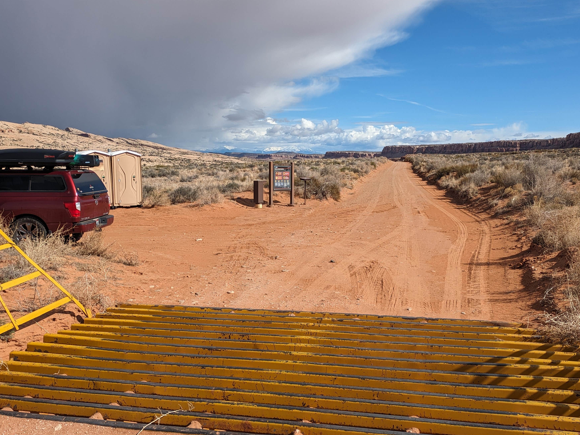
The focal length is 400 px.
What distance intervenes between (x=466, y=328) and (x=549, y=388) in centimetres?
152

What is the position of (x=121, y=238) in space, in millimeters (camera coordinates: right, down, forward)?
(-4750, 603, 11744)

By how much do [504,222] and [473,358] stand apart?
1050 cm

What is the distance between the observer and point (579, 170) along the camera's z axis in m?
21.6

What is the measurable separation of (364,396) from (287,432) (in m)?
0.79

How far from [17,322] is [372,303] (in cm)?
493

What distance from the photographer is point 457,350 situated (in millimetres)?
4380

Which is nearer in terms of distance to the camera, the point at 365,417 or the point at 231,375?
the point at 365,417

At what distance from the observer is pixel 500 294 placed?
7.01m

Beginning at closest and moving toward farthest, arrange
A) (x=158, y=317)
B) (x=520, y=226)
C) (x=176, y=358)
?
1. (x=176, y=358)
2. (x=158, y=317)
3. (x=520, y=226)

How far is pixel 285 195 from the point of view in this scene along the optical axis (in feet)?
68.9

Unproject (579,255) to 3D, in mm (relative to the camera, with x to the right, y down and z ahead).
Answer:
(5309, 705, 7061)

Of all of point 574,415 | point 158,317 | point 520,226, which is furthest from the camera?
point 520,226

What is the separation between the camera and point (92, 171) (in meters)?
11.4

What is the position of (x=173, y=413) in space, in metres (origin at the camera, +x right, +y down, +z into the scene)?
(-0.98, 1.67, 3.49)

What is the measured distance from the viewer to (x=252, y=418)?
3.39 meters

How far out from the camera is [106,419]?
11.6 ft

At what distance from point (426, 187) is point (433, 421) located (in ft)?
86.4

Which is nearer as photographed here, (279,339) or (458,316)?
(279,339)

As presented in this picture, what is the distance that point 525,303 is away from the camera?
21.1ft

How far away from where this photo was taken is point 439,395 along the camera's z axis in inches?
138

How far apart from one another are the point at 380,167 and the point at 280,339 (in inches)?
2208

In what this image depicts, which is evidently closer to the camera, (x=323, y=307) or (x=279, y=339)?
(x=279, y=339)
